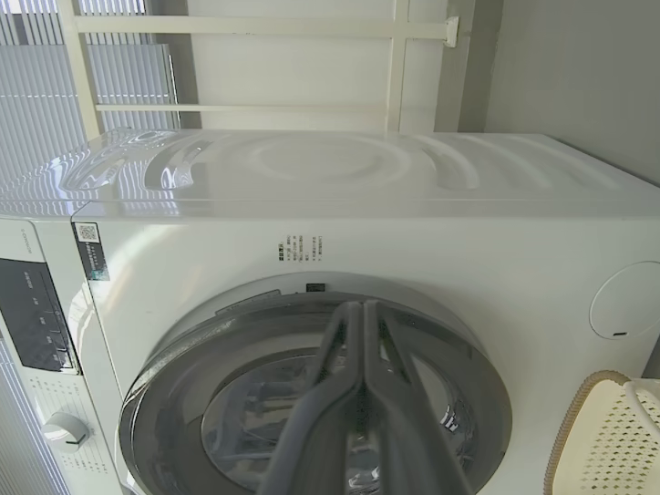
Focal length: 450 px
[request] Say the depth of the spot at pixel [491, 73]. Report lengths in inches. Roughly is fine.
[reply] 40 inches.
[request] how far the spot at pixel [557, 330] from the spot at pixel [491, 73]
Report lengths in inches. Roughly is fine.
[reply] 29 inches.
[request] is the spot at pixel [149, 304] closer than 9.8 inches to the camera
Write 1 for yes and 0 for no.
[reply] 0
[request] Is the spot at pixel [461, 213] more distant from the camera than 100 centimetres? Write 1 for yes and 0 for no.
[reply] 0
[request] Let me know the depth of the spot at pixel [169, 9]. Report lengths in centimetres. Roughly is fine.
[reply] 101 centimetres.
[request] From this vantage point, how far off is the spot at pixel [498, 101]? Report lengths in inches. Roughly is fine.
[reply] 39 inches.
